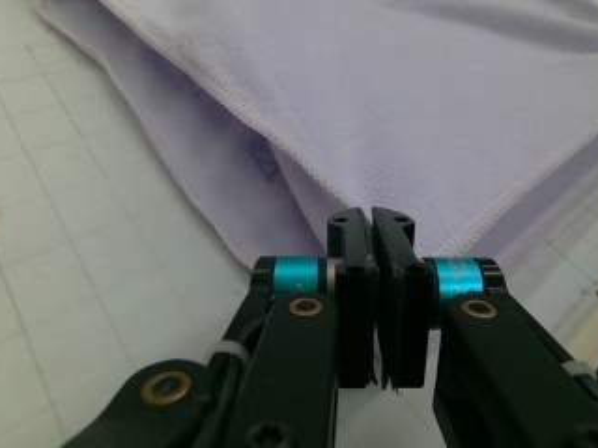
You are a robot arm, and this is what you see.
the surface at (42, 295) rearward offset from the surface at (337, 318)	2.2 in
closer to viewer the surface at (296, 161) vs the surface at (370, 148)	the surface at (296, 161)
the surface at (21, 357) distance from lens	4.5 in
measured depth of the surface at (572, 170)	8.0 in
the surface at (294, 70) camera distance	7.8 in
